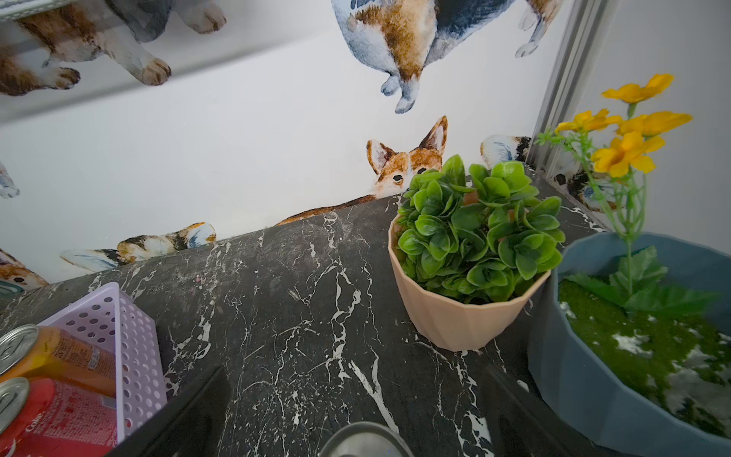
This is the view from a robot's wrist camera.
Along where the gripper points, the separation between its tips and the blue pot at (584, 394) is 4.8 cm.
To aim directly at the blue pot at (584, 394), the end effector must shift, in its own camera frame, down.
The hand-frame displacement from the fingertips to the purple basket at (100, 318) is 34.8 cm to the left, 16.5 cm down and 19.6 cm forward.
